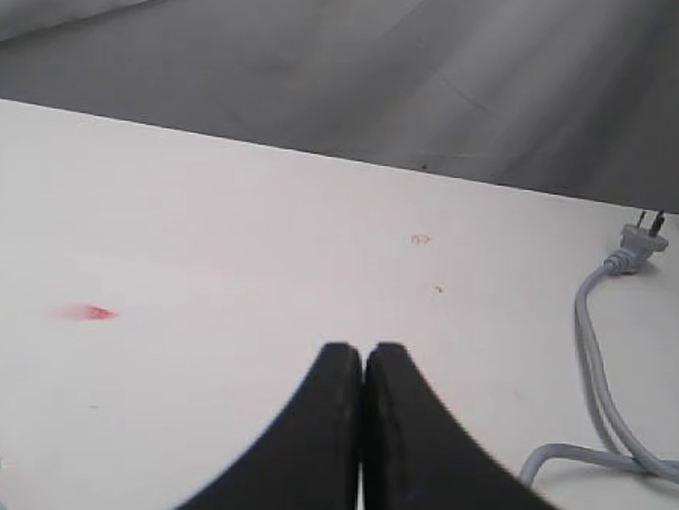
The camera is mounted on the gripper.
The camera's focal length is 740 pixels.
How far back from the lens is pixel <129, 231>? No need to be exact. Spell it out. Fifty-two centimetres
What's the 3D distance pixel <257, 160> to pixel <129, 231>? No need to be exact. Spell it out. Seventeen centimetres
Measure the straight-line distance from pixel <637, 361> to pixel <409, 454>. No need to be exact. Spell it out. Forty-four centimetres
